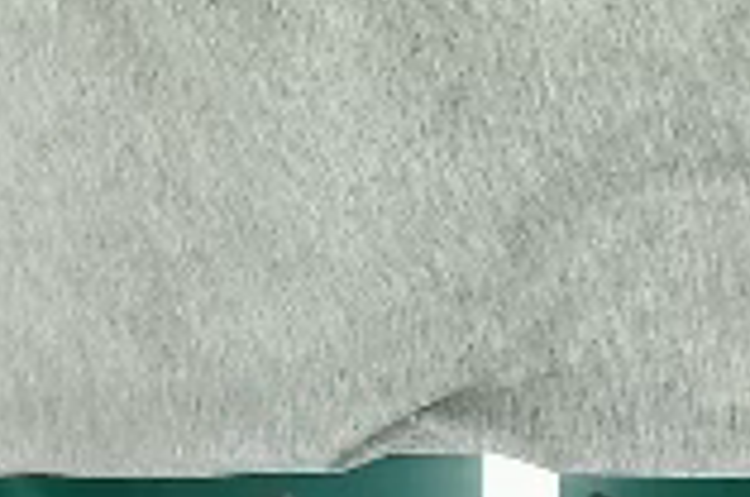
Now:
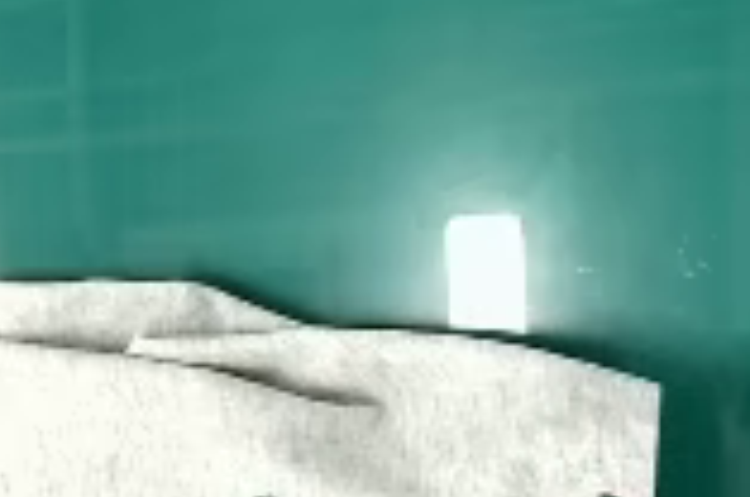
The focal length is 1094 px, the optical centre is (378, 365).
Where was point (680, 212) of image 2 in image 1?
out of view
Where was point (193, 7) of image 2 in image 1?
out of view
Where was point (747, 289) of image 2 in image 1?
out of view
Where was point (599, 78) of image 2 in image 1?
out of view
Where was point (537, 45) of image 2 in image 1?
out of view
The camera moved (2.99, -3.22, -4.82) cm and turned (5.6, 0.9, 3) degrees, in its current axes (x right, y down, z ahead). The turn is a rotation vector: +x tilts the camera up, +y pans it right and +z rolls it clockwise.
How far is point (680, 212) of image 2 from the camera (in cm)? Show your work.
In image 1: out of view, so can't triangulate
Depth ≈ 30.3 cm
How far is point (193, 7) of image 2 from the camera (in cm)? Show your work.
In image 1: out of view, so can't triangulate
Depth ≈ 36.3 cm
